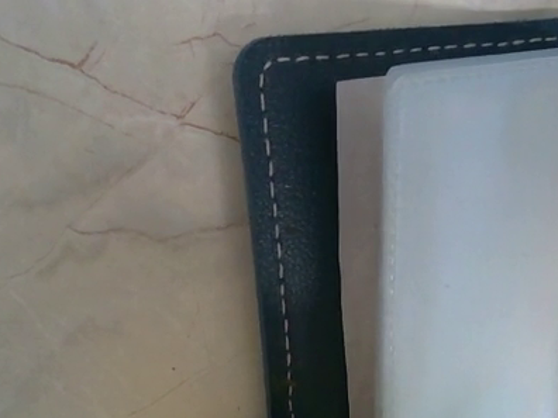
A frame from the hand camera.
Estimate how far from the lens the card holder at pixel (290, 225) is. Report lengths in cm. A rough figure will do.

8

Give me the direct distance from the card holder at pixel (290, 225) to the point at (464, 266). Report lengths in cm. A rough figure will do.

3

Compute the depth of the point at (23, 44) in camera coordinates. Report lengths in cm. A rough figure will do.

7

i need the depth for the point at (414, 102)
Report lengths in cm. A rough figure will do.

8

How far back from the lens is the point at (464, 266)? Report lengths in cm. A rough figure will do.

9

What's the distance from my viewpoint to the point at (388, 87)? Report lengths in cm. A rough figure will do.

8

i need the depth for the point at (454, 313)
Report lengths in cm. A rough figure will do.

9

